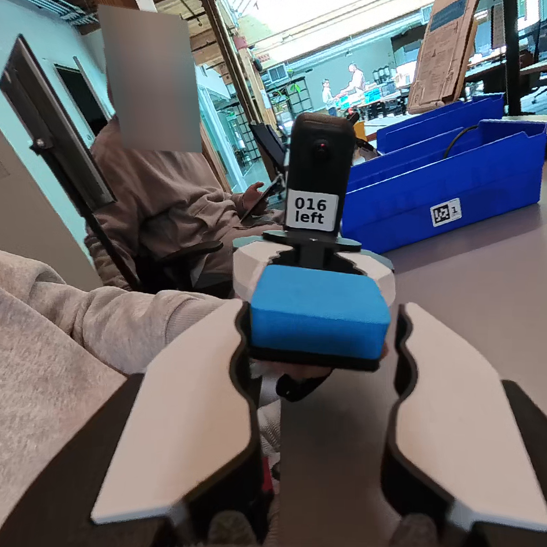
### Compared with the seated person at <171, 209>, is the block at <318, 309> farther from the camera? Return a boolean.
False

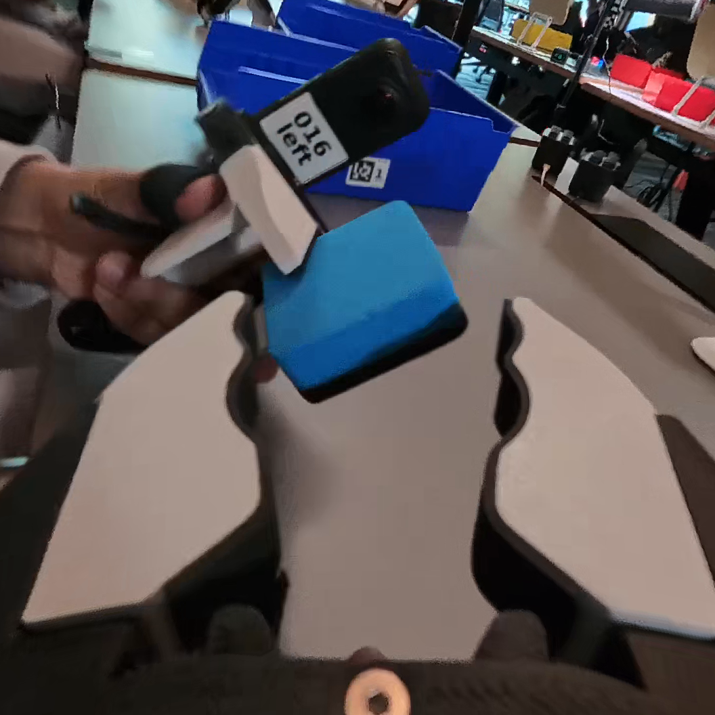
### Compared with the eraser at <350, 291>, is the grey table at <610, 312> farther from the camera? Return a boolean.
True

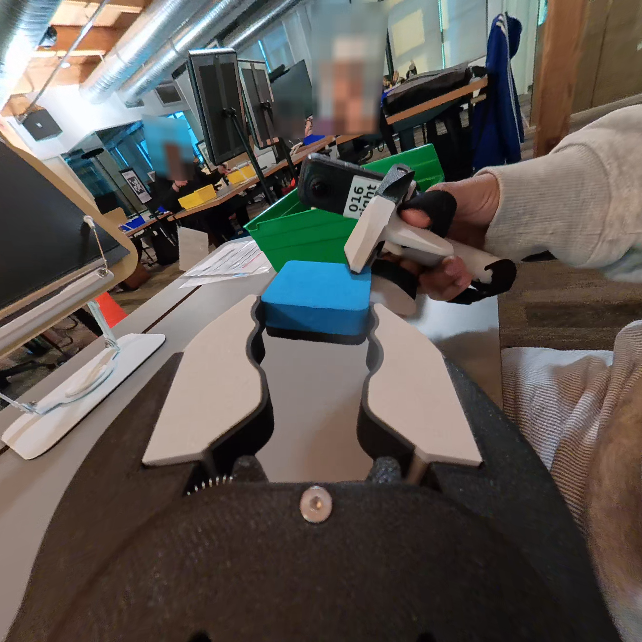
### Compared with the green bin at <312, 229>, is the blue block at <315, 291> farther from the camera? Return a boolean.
False

